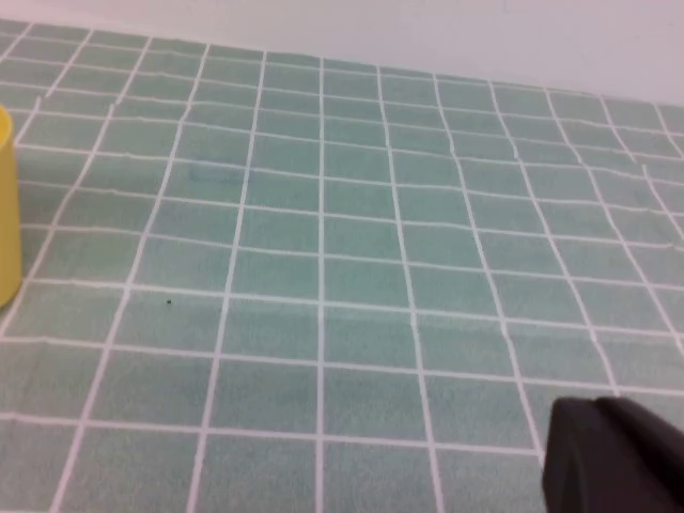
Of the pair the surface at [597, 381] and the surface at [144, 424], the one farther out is the surface at [597, 381].
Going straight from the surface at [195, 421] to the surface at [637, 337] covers 235 mm.
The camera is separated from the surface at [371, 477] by 264 mm.
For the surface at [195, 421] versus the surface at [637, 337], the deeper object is the surface at [637, 337].
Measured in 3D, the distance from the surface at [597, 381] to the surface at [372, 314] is 115 mm.
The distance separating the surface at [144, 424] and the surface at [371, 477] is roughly 95 mm.
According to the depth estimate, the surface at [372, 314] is 332 mm from the camera.
